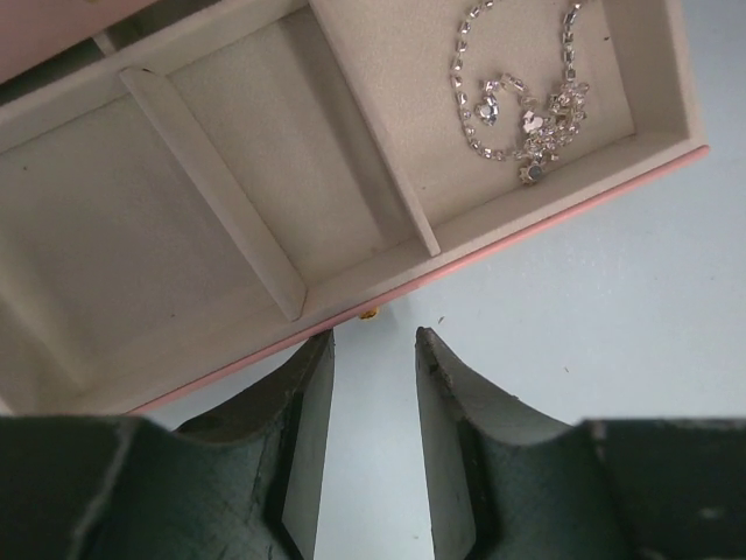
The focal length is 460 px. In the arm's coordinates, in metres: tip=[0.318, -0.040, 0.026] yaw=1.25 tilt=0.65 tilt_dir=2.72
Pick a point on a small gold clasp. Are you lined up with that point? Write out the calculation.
Small gold clasp: at (367, 313)
Spot straight below the gripper: (368, 320)
Offset right in the image ≈ -0.001 m
Offset up in the image ≈ 0.009 m
Image right, in the arm's axes = (cos(yaw), sin(yaw)) = (cos(1.25), sin(1.25)) = (0.315, 0.949)
Image up, in the arm's axes = (-sin(yaw), cos(yaw)) = (-0.949, 0.315)
Move = offset right × image right + offset up × image up = -0.001 × (0.315, 0.949) + 0.009 × (-0.949, 0.315) = (-0.009, 0.002) m
New position = tip + move = (0.318, -0.040) + (-0.009, 0.002) = (0.309, -0.038) m
Distance to move = √((-0.009)² + 0.002²) = 0.009 m
Lined up (within 0.02 m)? 0.009 < 0.02, so yes
